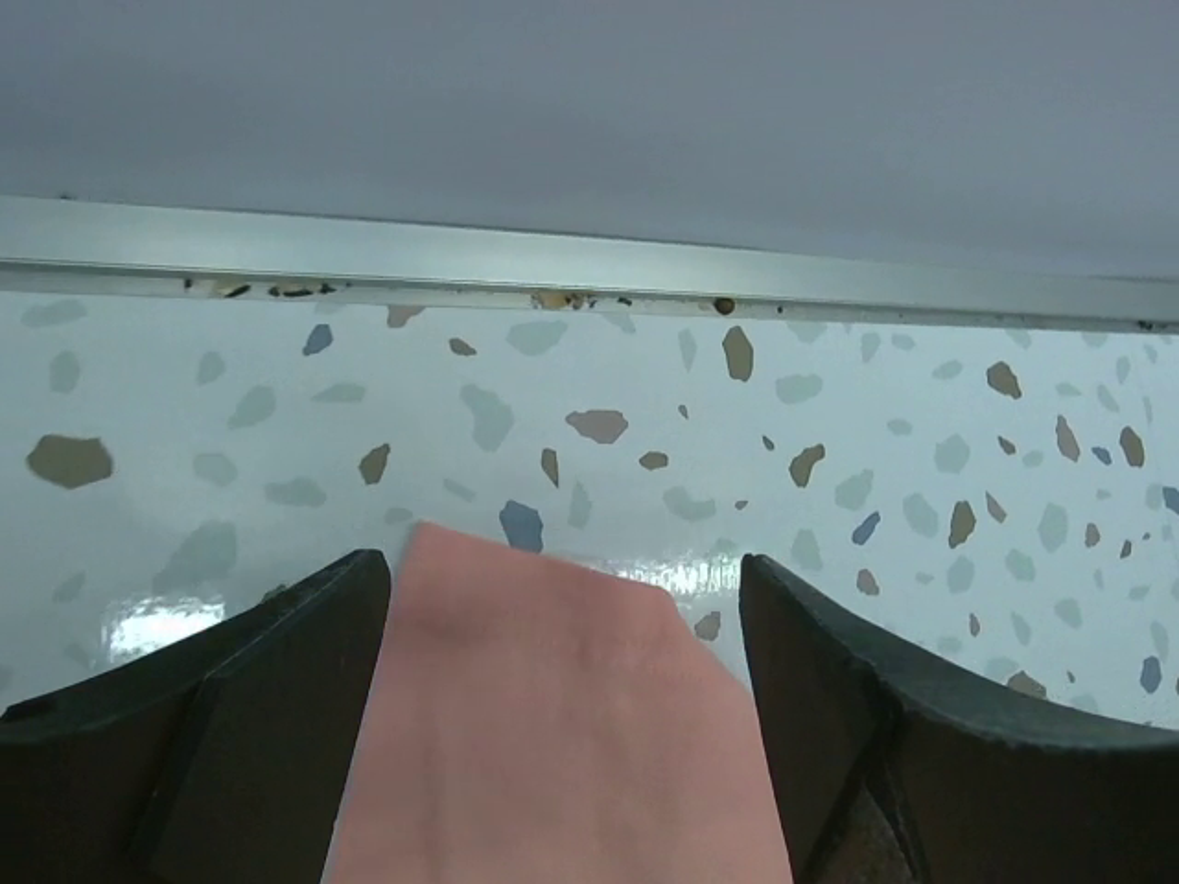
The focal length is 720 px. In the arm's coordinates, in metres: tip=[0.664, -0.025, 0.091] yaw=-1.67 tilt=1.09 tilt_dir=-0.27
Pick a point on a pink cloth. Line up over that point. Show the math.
Pink cloth: pixel (555, 735)
Going straight down, the gripper lands at: (496, 580)
Gap right in the picture ≈ 0.020 m
Gap up in the picture ≈ -0.045 m
Picture right, in the arm's axes = (cos(yaw), sin(yaw)) = (cos(-1.67), sin(-1.67)) = (-0.099, -0.995)
Picture up, in the arm's axes = (-sin(yaw), cos(yaw)) = (0.995, -0.099)
Move = gap right × picture right + gap up × picture up = 0.020 × (-0.099, -0.995) + (-0.045) × (0.995, -0.099) = (-0.047, -0.015) m
Target = tip + move = (0.664, -0.025) + (-0.047, -0.015) = (0.617, -0.040) m
Length of the move = √((-0.047)² + (-0.015)²) = 0.049 m
Already lined up (within 0.02 m)? 0.049 ≥ 0.02, so no
